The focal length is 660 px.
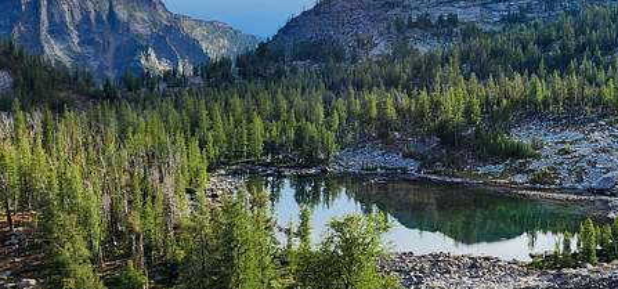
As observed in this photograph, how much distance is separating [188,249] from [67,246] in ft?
29.6

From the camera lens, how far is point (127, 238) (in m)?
74.9

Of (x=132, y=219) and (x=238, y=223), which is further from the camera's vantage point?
(x=132, y=219)

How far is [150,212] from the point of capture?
7015cm

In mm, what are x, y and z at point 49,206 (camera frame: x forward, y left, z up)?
(64600, 22402, -5350)

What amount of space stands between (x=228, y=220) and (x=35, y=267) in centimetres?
3422

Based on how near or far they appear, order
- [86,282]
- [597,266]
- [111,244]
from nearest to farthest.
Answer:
[86,282]
[597,266]
[111,244]

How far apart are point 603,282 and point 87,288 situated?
112ft

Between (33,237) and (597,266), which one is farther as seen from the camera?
(33,237)

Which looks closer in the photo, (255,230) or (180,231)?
(255,230)

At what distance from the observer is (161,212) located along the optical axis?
70343 millimetres

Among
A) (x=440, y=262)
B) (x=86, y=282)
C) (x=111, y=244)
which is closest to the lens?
(x=86, y=282)

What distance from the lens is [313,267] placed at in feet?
104

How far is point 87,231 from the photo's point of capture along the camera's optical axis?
65301 mm

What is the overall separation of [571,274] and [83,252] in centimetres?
3681

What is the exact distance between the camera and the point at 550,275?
180ft

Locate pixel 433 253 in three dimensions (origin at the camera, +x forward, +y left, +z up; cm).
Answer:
(7056, -1363, -1178)

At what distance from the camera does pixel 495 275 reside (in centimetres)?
5927

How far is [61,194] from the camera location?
75.0m

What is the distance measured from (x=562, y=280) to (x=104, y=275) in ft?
137

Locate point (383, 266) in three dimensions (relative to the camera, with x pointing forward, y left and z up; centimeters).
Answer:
(6310, -737, -1152)

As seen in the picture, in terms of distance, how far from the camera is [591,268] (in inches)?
2134

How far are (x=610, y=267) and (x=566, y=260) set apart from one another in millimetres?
6246
